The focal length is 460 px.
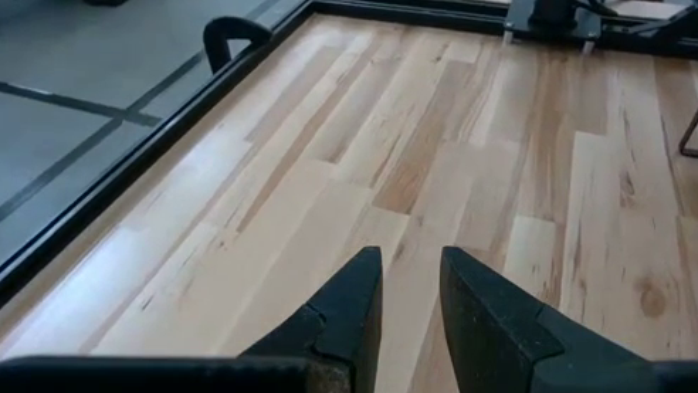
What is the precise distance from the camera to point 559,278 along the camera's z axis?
1.154ft

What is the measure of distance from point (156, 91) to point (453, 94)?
205.3 cm

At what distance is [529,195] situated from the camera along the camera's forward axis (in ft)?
1.37

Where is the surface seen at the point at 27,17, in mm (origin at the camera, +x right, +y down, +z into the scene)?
(-2082, -1162, 3055)

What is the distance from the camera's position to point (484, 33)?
2.141 ft

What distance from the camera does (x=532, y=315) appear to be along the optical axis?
2.76 inches

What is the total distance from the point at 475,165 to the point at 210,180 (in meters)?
0.27

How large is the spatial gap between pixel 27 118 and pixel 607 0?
2399mm

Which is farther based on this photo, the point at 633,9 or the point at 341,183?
the point at 633,9

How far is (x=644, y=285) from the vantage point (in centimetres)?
34.1

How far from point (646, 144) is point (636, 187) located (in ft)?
0.25

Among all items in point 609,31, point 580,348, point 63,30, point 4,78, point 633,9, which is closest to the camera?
point 580,348

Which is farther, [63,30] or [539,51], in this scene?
[63,30]

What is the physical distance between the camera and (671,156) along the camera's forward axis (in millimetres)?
442

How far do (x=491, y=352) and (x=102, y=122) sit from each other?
235.6 centimetres

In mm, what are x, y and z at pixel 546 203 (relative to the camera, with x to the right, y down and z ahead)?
(181, 6, 409)

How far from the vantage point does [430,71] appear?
588 millimetres

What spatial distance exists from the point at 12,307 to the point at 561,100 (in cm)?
57.1

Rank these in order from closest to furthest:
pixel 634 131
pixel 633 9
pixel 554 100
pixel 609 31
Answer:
pixel 634 131 → pixel 554 100 → pixel 609 31 → pixel 633 9

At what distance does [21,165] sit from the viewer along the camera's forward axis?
1.93 meters

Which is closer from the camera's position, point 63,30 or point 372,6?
point 372,6

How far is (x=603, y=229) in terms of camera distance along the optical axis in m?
0.38

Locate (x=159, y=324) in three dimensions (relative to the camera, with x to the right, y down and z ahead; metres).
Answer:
(-0.141, 0.095, 0.352)
